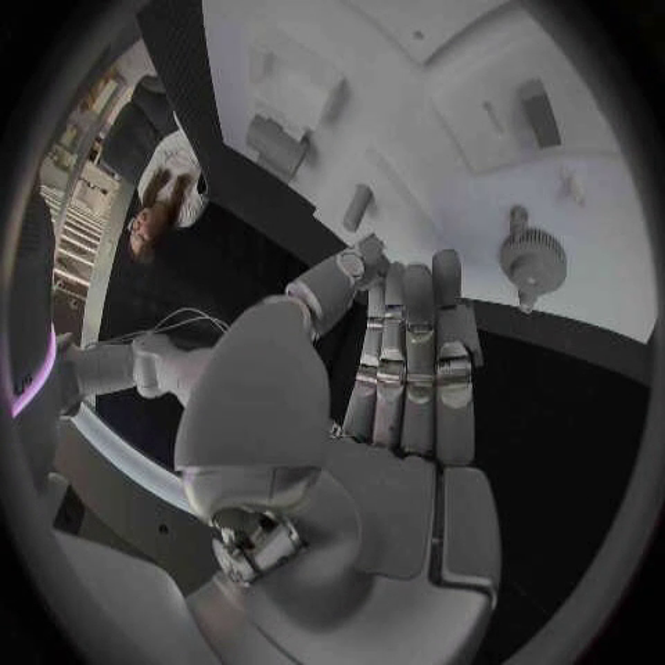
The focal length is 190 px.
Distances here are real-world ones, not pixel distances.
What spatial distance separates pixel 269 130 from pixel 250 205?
298 mm

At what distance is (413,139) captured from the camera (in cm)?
9.2

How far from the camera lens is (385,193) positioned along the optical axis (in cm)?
13.9

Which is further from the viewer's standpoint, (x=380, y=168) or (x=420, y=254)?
(x=420, y=254)

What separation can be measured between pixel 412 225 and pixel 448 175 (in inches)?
2.28

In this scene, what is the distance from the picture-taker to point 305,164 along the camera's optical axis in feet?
0.549

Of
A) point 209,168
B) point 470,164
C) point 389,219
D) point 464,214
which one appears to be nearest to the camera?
point 470,164

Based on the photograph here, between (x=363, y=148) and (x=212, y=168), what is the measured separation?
0.319 metres

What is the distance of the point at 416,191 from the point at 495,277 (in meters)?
0.114

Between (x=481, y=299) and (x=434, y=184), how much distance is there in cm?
15.8

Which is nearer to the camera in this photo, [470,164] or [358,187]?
[470,164]

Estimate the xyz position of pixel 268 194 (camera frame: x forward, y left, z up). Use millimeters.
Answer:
(286, 116, 197)

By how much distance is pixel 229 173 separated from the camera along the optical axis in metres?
0.264

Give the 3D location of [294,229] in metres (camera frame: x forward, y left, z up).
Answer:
(0.380, 0.086, 0.182)

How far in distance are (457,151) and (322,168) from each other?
0.130 m

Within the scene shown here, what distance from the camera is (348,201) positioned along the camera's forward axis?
0.582 feet

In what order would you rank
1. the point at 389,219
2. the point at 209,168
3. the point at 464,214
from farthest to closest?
the point at 209,168 → the point at 389,219 → the point at 464,214

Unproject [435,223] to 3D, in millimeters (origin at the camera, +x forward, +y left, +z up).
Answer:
(150, -96, 83)

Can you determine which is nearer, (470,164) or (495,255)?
(470,164)

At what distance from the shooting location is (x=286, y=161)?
0.133 m

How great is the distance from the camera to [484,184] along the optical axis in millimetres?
86

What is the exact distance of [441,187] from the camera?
4.43 inches

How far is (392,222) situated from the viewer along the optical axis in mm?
168
